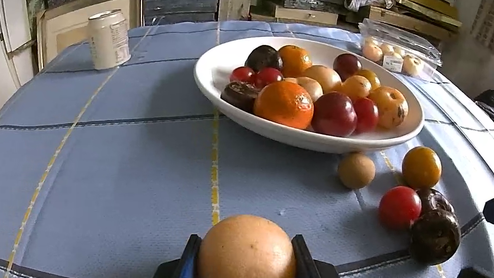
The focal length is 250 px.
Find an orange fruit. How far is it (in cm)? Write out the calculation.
Location: (283, 103)
Edge pixels: (258, 94), (312, 111)
Span in the image = sqrt((312 - 258)^2 + (111 - 94)^2) = 57 px
Actual span ≈ 4.2 cm
Distance from the camera = focal length * actual span / span in the image = 250 * 4.2 / 57 = 18.4 cm
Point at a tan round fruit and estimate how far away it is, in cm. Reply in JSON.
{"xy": [245, 263], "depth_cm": 9.3}
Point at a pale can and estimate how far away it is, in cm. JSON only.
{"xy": [107, 27], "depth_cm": 27.3}
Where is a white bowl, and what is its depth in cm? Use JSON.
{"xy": [215, 66], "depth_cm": 26.9}
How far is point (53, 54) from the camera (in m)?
0.935
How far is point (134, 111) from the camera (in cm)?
24.0
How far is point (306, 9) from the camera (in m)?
1.073
